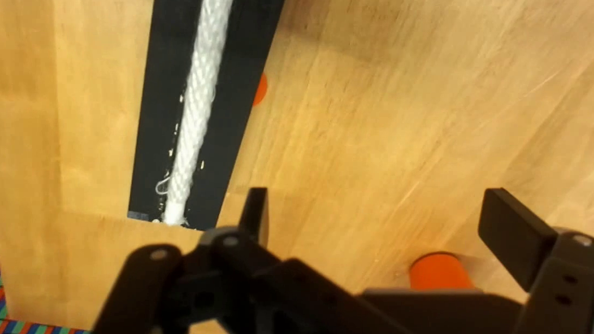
What distance is point column 59, row 106 from the camera at? Use a full sentence.
Seen from the camera, point column 59, row 106 lies at a depth of 32.5 cm.
What distance is point column 387, row 216 from the camera at? Use a full sentence.
Seen from the camera, point column 387, row 216 lies at a depth of 39.7 cm.
What distance is point column 187, row 299 from the camera at? Use a full sentence.
Seen from the camera, point column 187, row 299 lies at a depth of 11.1 cm.
What distance is point column 130, row 236 from the camera at? Use a full sentence.
Seen from the camera, point column 130, row 236 lies at a depth of 41.7 cm.
What distance is point column 120, row 265 from the camera at? Use a full sentence.
Seen from the camera, point column 120, row 265 lies at a depth of 44.6 cm.
What distance is point column 275, row 48 from the camera at? Use a full sentence.
Seen from the camera, point column 275, row 48 lies at a depth of 29.2 cm.
What's the spatial distance between point column 157, row 325 and point column 275, row 48? Use a full sentence.
Measured point to point, point column 157, row 325 and point column 275, row 48 are 23.9 cm apart.
